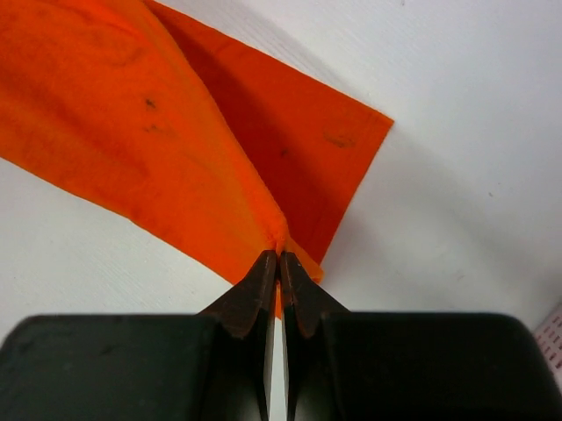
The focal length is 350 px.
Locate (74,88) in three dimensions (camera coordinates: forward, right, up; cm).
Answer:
(34.2, -20.4, 12.1)

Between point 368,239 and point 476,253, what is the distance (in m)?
0.093

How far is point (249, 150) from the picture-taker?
1.075ft

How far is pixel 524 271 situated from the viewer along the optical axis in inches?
11.55

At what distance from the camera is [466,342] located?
31 mm

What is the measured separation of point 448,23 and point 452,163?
0.116 meters

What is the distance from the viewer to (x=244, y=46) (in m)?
0.317

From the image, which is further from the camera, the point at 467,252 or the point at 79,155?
the point at 79,155

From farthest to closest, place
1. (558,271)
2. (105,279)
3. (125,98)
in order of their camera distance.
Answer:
1. (105,279)
2. (125,98)
3. (558,271)

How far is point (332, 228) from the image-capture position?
0.323 metres

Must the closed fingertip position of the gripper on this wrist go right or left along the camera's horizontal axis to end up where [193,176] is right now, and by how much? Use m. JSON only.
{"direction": "left", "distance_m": 0.081}

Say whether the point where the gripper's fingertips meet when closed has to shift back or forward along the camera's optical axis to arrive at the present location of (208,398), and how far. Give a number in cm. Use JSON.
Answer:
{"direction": "back", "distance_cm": 11.4}

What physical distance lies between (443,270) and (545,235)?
0.086 metres

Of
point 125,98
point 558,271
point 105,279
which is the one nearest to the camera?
point 558,271

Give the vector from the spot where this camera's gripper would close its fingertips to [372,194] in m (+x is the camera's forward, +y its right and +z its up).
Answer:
(0.163, 0.086, 0.034)

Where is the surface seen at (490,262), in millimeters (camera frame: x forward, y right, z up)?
(298, 185, -47)

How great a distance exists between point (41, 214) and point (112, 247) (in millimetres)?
97

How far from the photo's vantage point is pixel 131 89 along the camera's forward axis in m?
0.331

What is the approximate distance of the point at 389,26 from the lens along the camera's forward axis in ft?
0.960

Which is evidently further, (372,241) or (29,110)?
(29,110)

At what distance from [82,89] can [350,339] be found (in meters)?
0.391

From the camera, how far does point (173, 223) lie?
1.154 feet

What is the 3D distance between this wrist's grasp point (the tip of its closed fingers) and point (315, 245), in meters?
0.183

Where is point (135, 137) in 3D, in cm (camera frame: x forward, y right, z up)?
(34.0, -14.0, 7.1)

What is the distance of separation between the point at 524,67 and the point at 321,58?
0.539 ft

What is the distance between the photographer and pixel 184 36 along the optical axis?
0.325 meters

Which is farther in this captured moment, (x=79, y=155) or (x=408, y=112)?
(x=79, y=155)
